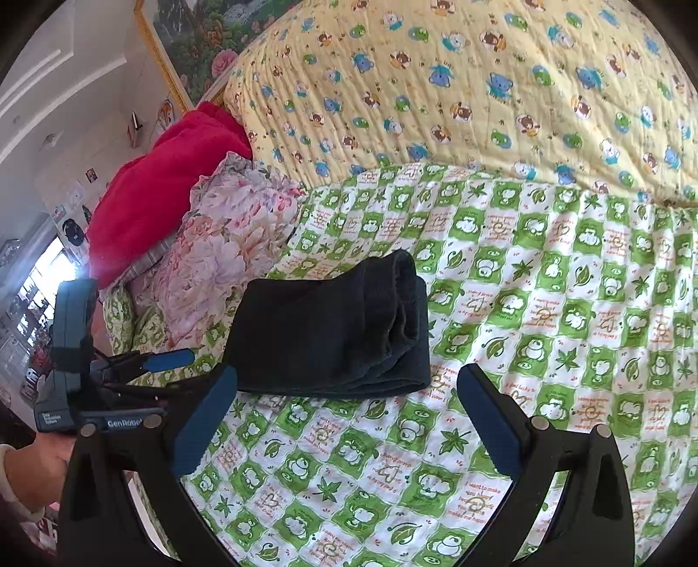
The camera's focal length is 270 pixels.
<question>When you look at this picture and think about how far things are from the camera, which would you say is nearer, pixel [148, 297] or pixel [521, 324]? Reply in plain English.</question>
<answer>Weighing pixel [148, 297] against pixel [521, 324] for camera distance, the nearer is pixel [521, 324].</answer>
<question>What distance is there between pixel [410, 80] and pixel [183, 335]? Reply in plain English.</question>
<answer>Measured in 3D, the distance from pixel [410, 80] to pixel [183, 335] is 57.0 centimetres.</answer>
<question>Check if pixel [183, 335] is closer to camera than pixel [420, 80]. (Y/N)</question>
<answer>N</answer>
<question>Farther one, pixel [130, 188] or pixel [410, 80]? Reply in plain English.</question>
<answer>Out of pixel [130, 188] and pixel [410, 80], the one further from the camera is pixel [130, 188].</answer>
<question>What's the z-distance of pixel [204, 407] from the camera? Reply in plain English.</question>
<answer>In this image, the depth of pixel [204, 407] is roughly 7.8 centimetres.</answer>
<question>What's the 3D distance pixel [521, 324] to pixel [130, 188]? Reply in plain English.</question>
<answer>The actual distance between pixel [521, 324] and pixel [130, 188] is close to 77.1 centimetres.</answer>
